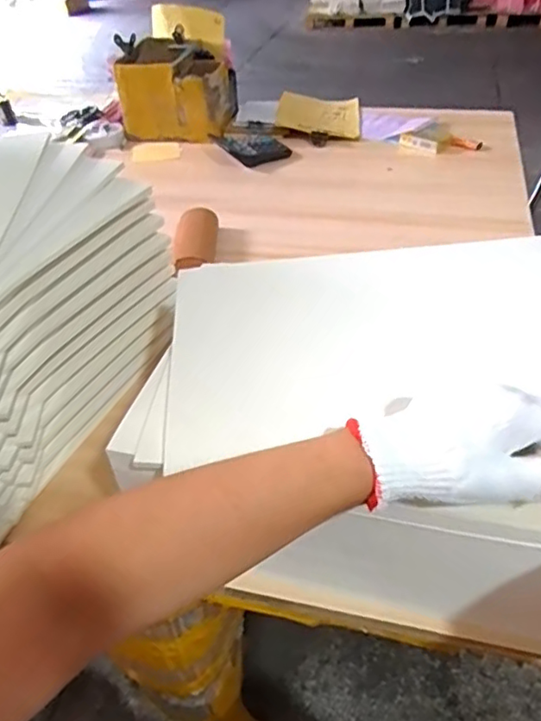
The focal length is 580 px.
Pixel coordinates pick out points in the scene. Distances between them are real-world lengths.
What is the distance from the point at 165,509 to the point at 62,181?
428 millimetres

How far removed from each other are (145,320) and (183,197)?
42.0 cm

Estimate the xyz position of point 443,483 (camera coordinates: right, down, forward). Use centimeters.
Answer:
(9.9, 7.1, 33.6)

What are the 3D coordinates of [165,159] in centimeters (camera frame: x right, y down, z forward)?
(-21.7, -41.4, 120.3)

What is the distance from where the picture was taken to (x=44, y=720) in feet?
3.86

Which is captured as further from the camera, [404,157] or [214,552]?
[404,157]

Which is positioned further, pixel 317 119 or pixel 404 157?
pixel 317 119

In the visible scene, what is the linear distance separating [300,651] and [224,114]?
120.1 cm

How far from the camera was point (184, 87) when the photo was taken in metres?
1.23

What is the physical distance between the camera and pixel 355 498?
0.34 m

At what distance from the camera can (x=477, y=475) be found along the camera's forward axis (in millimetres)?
329

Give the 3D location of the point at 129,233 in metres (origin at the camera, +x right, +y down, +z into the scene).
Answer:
(-0.150, -0.136, 0.623)

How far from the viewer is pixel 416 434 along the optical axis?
35.9cm

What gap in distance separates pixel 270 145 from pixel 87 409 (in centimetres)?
79.1

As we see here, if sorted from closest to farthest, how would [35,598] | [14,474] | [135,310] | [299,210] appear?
[35,598], [14,474], [135,310], [299,210]

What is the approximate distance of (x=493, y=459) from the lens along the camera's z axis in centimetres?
33.0

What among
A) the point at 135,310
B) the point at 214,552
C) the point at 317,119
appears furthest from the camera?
the point at 317,119

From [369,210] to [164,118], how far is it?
533 mm

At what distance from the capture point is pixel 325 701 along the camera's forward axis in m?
1.20

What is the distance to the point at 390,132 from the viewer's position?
125.1 cm

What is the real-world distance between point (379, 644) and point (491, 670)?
0.23m

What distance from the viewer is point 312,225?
1.00m

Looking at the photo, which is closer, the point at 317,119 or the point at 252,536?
the point at 252,536
